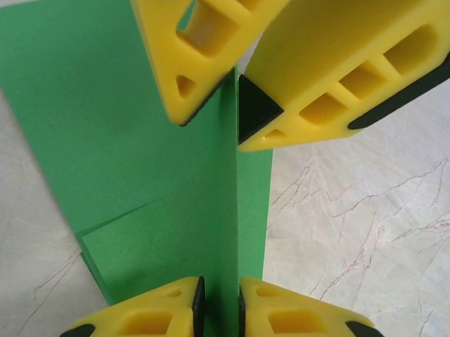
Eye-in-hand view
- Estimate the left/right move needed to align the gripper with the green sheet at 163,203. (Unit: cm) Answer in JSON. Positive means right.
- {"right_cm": -2}
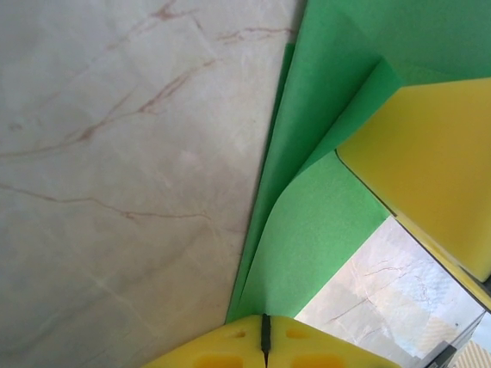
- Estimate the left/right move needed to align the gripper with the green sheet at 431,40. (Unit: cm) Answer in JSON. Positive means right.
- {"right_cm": 4}
